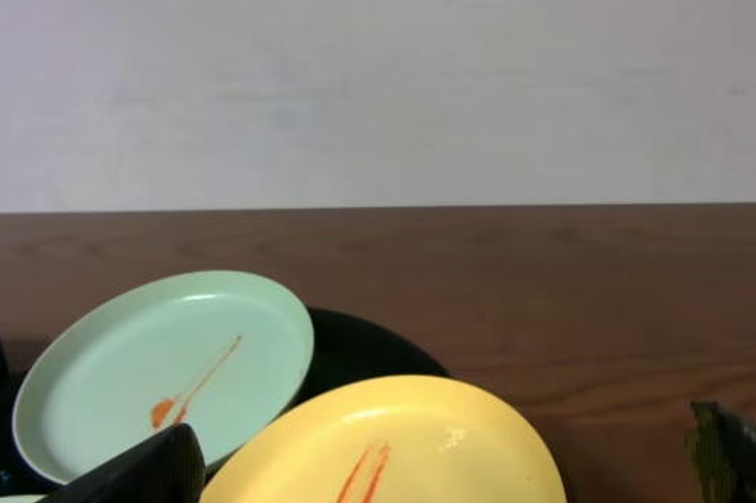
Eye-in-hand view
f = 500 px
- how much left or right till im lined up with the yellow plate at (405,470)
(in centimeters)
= left by 1.5
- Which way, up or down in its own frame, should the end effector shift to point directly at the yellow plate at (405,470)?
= down
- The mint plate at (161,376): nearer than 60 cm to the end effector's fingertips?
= yes
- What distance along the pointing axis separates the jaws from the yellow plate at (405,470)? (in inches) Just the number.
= 5.0
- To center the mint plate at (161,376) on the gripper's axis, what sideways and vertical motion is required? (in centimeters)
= left by 18.7 and down by 13.3
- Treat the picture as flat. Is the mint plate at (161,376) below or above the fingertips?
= above
